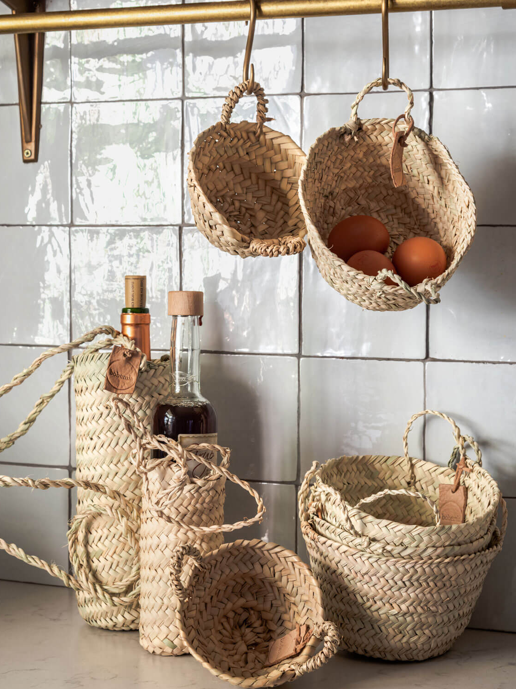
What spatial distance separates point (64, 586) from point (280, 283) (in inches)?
22.5

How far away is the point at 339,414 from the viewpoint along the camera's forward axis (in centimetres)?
104

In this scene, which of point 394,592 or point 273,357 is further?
point 273,357

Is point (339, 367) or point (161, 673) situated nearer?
point (161, 673)

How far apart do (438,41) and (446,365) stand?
0.42 m

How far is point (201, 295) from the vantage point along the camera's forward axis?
0.93m

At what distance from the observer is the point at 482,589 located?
0.99 meters

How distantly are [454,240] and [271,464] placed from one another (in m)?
0.40

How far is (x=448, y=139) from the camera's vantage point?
3.22ft

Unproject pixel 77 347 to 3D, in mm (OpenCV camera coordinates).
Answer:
(-265, 4, 1100)

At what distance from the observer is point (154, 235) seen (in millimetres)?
1100

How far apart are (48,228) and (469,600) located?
2.59 ft

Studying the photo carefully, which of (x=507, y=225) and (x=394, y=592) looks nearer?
(x=394, y=592)

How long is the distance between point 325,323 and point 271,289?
0.09 meters

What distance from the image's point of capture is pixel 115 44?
3.61ft

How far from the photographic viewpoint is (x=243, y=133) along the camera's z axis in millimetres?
950

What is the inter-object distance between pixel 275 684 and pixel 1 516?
1.92 feet

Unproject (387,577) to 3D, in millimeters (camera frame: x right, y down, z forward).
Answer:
(142, 255, 819)

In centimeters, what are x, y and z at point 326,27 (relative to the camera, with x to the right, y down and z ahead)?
(9, -43, 101)

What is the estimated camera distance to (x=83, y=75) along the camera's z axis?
43.9 inches

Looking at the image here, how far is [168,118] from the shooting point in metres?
1.08
